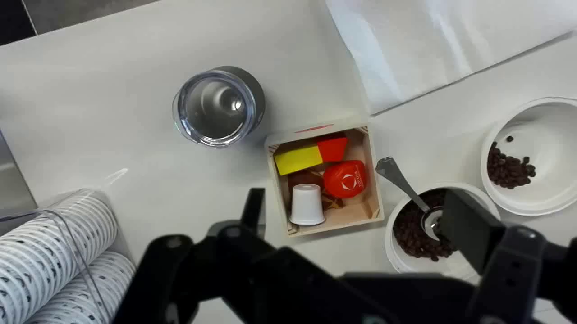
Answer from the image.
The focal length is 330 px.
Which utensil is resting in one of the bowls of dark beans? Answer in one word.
Spoon
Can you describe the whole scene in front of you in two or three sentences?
I'm looking down at a pale tabletop with a small wooden box holding a few red, yellow and white items near the middle. Two white bowls with dark beans are on the right, one with a metal spoon in it, and a clear-rimmed cup stands to the upper left of the box. Stacked white items sit in the lower left corner, a white sheet lies at the top, and my black gripper reaches in from the bottom.
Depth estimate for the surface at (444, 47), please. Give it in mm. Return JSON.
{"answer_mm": 423}
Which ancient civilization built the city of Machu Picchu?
Machu Picchu was built by the Inca civilization in the 15th century.
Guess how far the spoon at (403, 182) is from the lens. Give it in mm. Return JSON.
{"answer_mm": 396}
